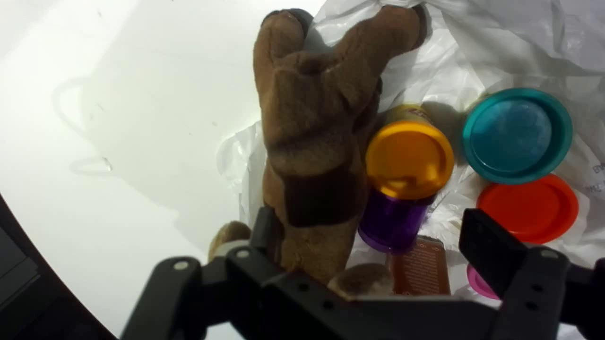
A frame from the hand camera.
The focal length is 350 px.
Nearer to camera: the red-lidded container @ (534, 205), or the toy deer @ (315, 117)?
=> toy deer
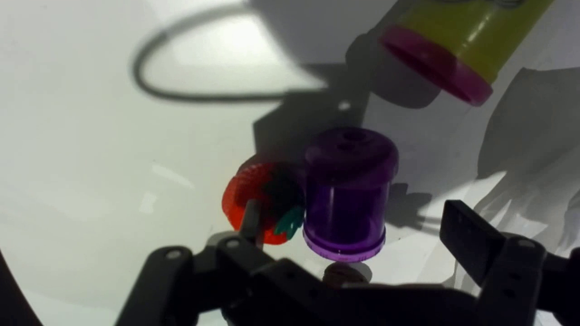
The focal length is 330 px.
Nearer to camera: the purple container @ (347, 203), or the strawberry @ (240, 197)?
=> purple container
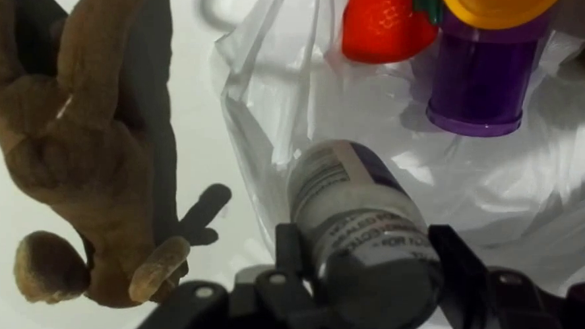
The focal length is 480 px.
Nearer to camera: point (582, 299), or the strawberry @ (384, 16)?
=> point (582, 299)
